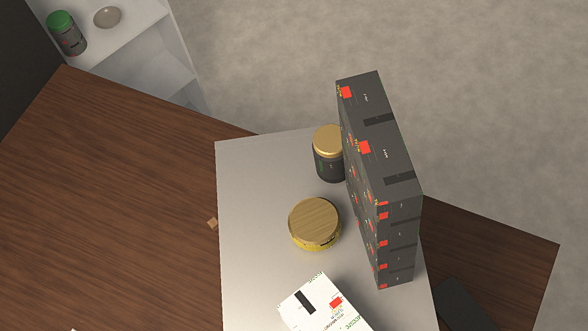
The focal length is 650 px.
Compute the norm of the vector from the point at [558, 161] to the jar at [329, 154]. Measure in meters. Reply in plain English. My estimate is 1.51 metres.
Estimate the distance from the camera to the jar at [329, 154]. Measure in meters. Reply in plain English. 1.02 metres from the camera.
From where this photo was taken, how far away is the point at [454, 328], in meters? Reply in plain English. The depth is 1.27 metres.
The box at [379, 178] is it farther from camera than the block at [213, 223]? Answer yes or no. No.
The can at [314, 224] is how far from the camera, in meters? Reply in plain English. 1.04 metres.
